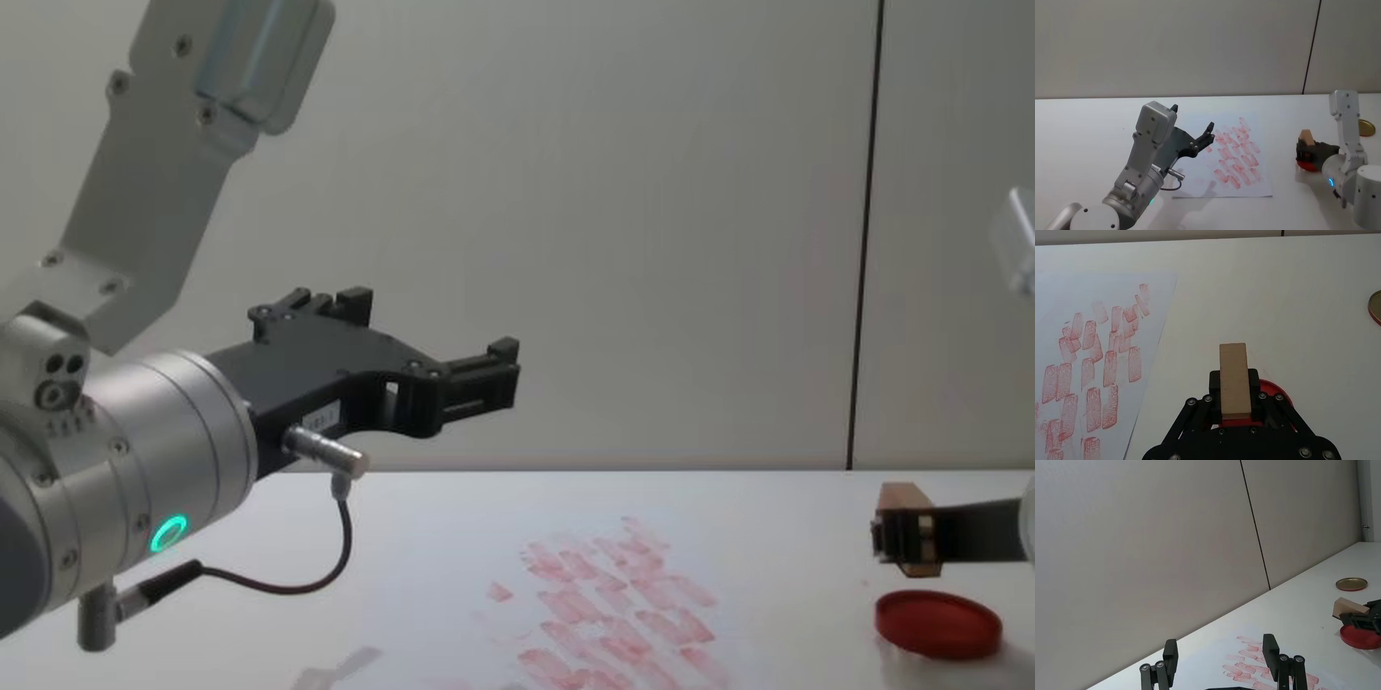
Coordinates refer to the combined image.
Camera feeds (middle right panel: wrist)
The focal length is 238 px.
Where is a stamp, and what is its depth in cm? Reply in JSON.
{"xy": [1234, 377], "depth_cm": 15.2}
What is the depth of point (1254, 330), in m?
0.25
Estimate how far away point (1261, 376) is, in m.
0.22
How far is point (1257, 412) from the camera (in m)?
0.14
